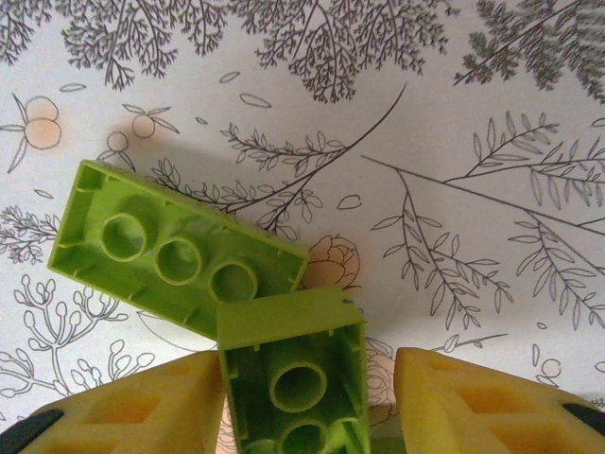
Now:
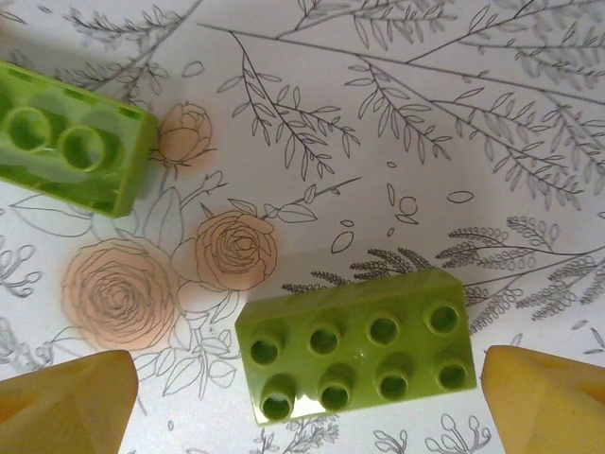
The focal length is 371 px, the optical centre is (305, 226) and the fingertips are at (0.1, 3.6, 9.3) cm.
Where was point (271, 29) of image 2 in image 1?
[440, 172]
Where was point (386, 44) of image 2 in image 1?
[560, 204]
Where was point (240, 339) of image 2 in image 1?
out of view
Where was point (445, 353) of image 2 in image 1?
out of view
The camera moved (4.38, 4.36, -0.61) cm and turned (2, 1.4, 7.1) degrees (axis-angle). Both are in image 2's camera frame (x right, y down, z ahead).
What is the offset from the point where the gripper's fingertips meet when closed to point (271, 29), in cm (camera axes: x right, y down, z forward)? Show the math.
Same point in image 1: (440, 172)
Lens distortion: small
With the camera's turn undone = (440, 172) rotated by (-2, -1.4, -7.1) degrees = (422, 170)
Disparity in x = 422 - 271 = 151 px
Pixels from centre = 422 - 305 = 117 px
Depth = (focal length * move right - pixels from centre * move ahead) / disparity = (371 * 4.38 - 117 * (-0.61)) / 151 = (1624.98 - (-71.37)) / 151 = 1696.35 / 151 = 11.2 cm
Right of the camera = (x - centre x) * depth / focal length = (271 - 305) * 11.2 / 371 = -1.0 cm
Down from the camera = (y - centre y) * depth / focal length = (29 - 226) * 11.2 / 371 = -5.9 cm
From the fingertips = (right, down, depth) - fingertips = (-1.0, -5.9, 11.2) - (0.1, 3.6, 9.3) = (-1.1, -9.5, 1.9) cm
If I closed now, would that point be between the fingertips? no
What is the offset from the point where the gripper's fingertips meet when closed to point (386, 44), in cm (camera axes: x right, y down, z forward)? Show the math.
Same point in image 1: (560, 204)
Lens distortion: small
With the camera's turn undone = (560, 204) rotated by (-2, -1.4, -7.1) degrees = (542, 187)
Disparity in x = 542 - 386 = 156 px
Pixels from centre = 542 - 305 = 237 px
Depth = (focal length * move right - pixels from centre * move ahead) / disparity = (371 * 4.38 - 237 * (-0.61)) / 156 = (1624.98 - (-144.57)) / 156 = 1769.55 / 156 = 11.3 cm
Right of the camera = (x - centre x) * depth / focal length = (386 - 305) * 11.3 / 371 = 2.5 cm
Down from the camera = (y - centre y) * depth / focal length = (44 - 226) * 11.3 / 371 = -5.5 cm
From the fingertips = (right, down, depth) - fingertips = (2.5, -5.5, 11.3) - (0.1, 3.6, 9.3) = (2.4, -9.1, 2.0) cm
If I closed now, would that point be between the fingertips? no
